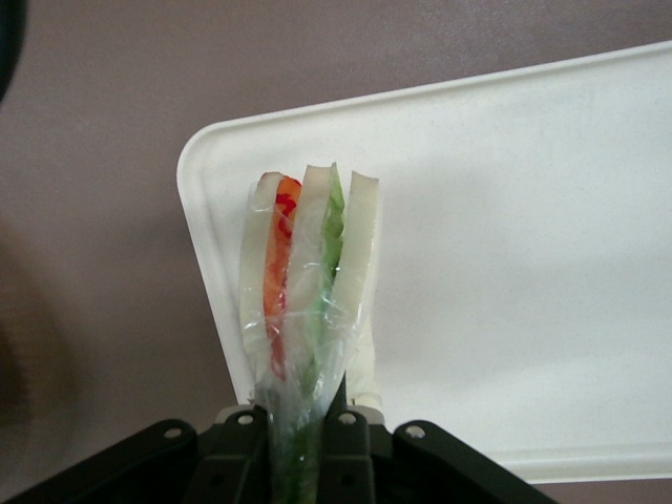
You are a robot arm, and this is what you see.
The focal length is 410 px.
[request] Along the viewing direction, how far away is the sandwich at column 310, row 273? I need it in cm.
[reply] 13.2 centimetres
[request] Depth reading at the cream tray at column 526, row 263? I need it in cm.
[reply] 24.5 centimetres
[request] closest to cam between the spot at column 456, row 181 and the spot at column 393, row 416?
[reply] the spot at column 456, row 181
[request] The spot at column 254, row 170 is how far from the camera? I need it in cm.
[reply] 24.4 centimetres
